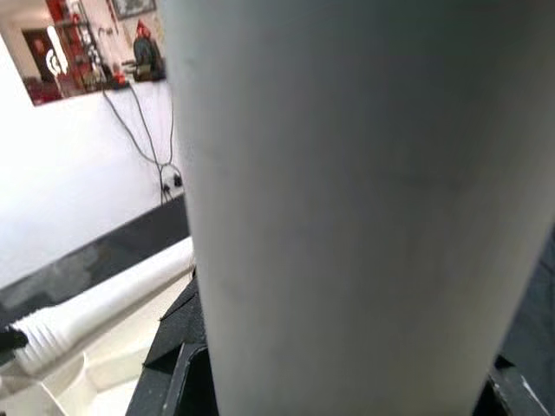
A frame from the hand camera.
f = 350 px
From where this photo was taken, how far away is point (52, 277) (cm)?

About 50.5 centimeters from the camera.

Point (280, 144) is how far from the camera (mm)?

I'd say 47 millimeters.

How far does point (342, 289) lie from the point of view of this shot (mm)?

Around 51 millimeters.

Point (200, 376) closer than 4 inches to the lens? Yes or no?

Yes

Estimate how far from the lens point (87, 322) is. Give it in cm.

32.6 centimeters, roughly.

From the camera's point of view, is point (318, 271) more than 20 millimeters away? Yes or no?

Yes

